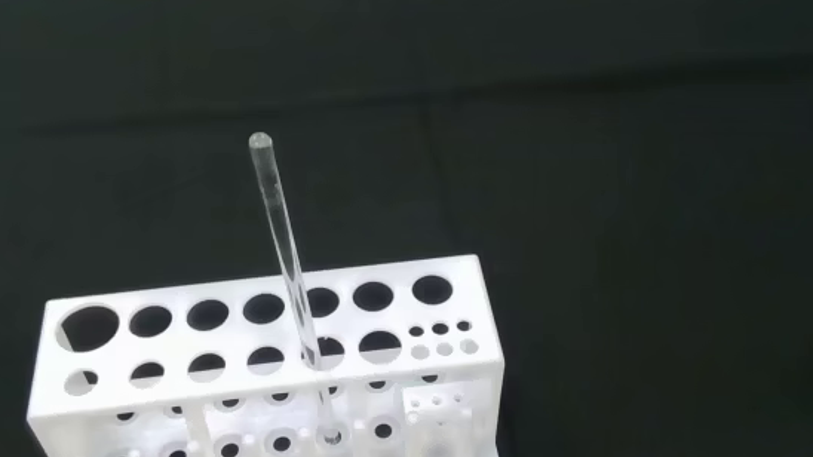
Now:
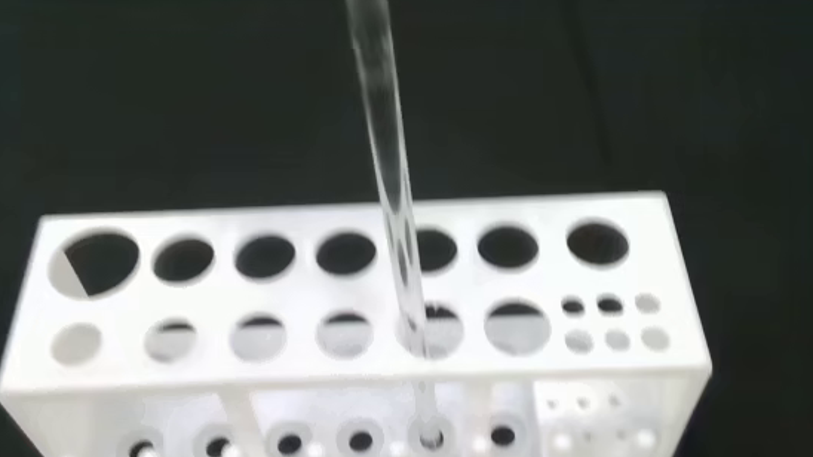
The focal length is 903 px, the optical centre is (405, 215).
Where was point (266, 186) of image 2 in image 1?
[200, 265]
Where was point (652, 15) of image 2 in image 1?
[484, 118]
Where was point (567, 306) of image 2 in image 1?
[412, 331]
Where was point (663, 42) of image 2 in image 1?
[493, 138]
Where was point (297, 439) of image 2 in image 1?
[235, 446]
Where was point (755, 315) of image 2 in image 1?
[557, 332]
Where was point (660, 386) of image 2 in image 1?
[477, 379]
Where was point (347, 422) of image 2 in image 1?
[271, 431]
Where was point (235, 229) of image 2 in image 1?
[185, 297]
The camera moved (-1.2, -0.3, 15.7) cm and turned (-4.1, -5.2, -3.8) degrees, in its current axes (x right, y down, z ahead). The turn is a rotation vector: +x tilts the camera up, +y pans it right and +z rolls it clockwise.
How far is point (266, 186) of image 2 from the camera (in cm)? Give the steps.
Same point in image 1: (200, 265)
Lens distortion: small
With the camera's turn undone = (200, 265) rotated by (4.1, 5.2, 3.8) degrees = (284, 189)
Shift in x = 284 - 266 = 18 px
Pixels from centre = 284 - 405 = -121 px
Depth = (focal length * move right - pixels from centre * move ahead) / shift = (903 * (-1.2) - (-121) * 15.7) / 18 = (-1083.6 - (-1899.7)) / 18 = 816.1 / 18 = 45.3 cm
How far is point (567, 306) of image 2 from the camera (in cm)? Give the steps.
Same point in image 1: (412, 331)
Lens distortion: small
With the camera's turn undone = (412, 331) rotated by (4.1, 5.2, 3.8) degrees = (488, 269)
Shift in x = 488 - 567 = -79 px
Pixels from centre = 488 - 405 = 83 px
Depth = (focal length * move right - pixels from centre * move ahead) / shift = (903 * (-1.2) - 83 * 15.7) / (-79) = (-1083.6 - 1303.1) / (-79) = -2386.7 / (-79) = 30.2 cm
